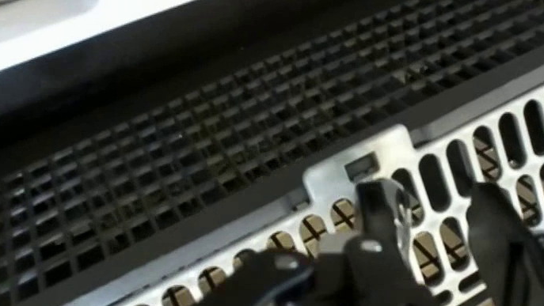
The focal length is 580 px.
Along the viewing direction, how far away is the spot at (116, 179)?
23.1 cm.
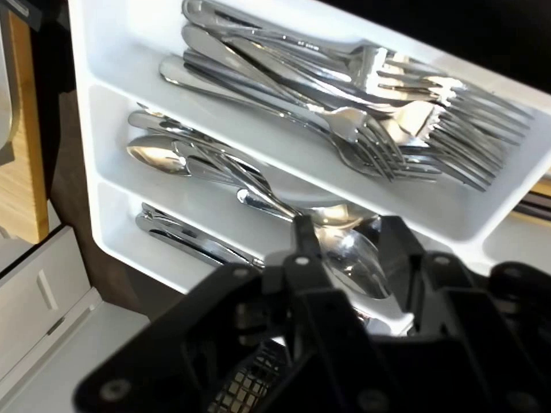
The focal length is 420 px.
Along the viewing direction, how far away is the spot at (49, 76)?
42.3 cm.
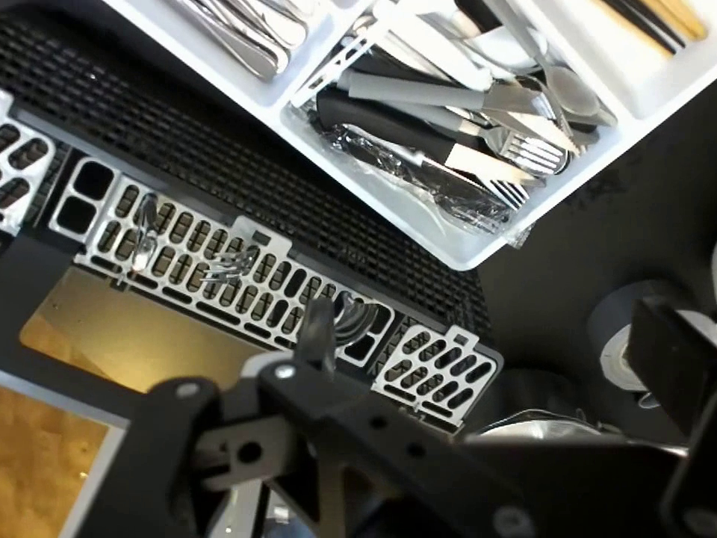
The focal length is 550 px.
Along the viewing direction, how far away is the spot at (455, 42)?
40.7 cm.
